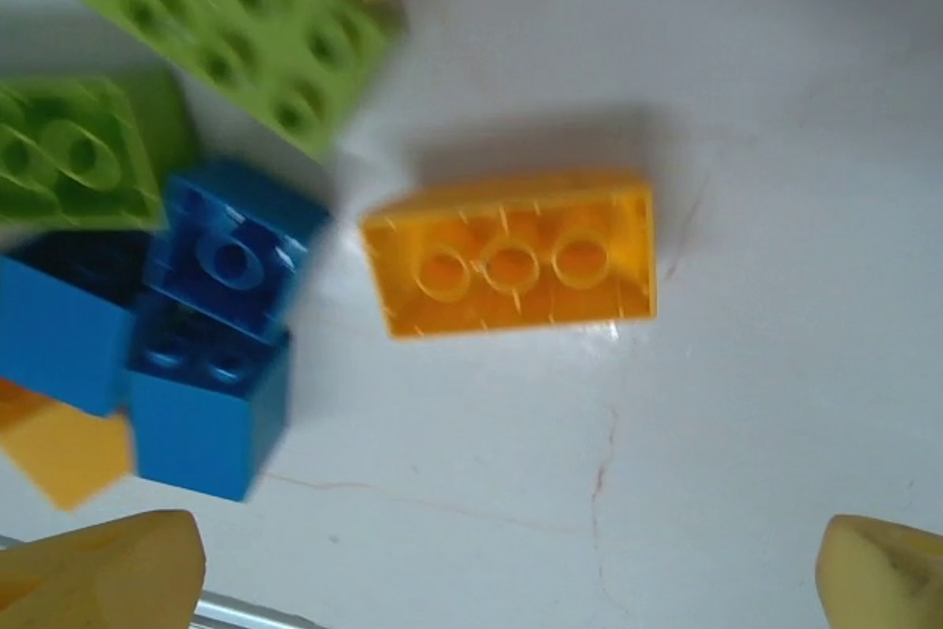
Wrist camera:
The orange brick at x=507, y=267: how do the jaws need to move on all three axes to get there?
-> 0.001 metres left, 0.019 metres up, 0.064 metres forward
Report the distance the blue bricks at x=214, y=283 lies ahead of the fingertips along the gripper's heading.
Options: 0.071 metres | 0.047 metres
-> 0.071 metres
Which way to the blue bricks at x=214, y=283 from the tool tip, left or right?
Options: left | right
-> left
